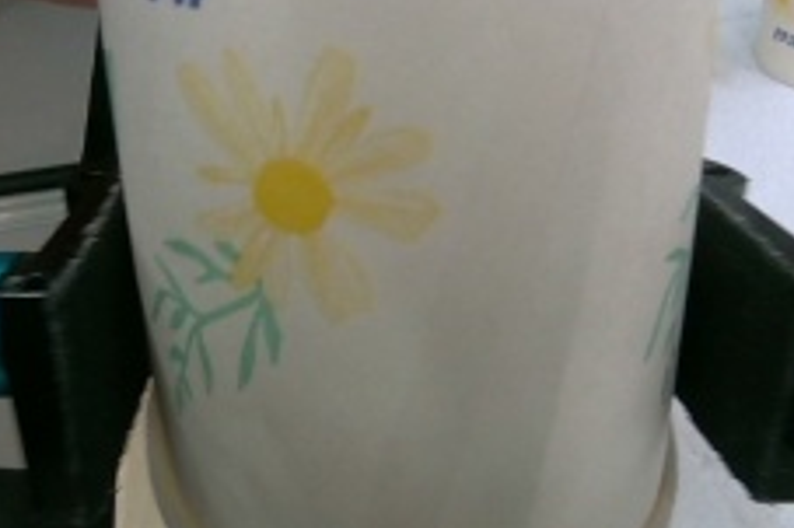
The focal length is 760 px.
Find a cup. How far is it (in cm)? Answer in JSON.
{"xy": [383, 89], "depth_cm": 6.4}
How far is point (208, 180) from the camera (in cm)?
7.2
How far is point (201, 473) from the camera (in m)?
0.089
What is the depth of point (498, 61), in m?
0.063
